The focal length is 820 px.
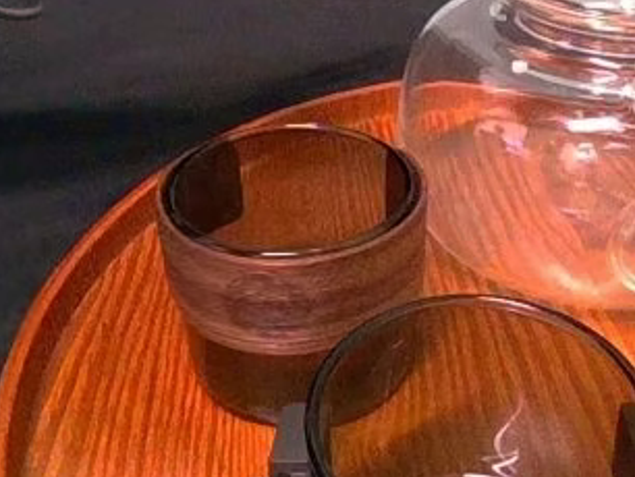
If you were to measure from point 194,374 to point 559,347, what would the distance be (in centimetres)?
11.2

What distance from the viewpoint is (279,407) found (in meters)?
0.220

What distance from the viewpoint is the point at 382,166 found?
0.239 m

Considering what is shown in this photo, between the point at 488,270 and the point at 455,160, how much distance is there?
38 millimetres

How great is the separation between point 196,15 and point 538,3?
11.92 inches

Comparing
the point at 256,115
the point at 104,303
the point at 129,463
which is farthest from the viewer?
the point at 256,115

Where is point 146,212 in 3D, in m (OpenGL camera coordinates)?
(-0.060, 0.010, -0.306)

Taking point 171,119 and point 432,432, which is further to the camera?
point 171,119

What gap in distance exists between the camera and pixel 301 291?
0.198 meters

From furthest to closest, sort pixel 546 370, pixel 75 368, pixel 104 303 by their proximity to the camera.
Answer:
pixel 104 303
pixel 75 368
pixel 546 370

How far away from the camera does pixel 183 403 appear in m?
0.237

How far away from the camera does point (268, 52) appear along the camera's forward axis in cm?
44.7

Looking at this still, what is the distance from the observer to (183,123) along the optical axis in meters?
0.384

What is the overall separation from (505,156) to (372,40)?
0.238m

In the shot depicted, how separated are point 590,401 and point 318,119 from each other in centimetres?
21.2

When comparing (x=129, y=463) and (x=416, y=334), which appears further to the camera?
(x=129, y=463)

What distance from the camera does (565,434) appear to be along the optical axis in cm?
18.1

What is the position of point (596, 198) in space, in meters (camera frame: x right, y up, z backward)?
(0.080, 0.011, -0.225)

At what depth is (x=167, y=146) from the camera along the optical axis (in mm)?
366

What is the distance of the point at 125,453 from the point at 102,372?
0.032 m

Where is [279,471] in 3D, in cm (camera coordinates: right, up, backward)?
(-0.7, -4.5, -16.4)

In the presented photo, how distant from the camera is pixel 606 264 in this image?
232mm

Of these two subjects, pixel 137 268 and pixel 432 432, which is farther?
pixel 137 268
